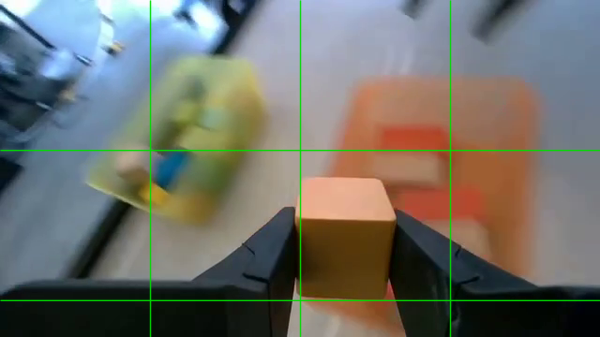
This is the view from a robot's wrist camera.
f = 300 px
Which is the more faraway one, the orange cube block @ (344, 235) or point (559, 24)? point (559, 24)
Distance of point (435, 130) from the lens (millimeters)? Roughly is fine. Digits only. 267
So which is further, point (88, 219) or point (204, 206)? point (88, 219)
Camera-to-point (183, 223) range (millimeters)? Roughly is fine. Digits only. 331
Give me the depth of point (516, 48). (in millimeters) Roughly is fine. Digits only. 304
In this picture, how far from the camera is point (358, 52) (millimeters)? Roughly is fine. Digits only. 376
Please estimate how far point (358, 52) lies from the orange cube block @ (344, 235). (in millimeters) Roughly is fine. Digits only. 337
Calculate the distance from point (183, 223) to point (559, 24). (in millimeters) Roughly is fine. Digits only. 439
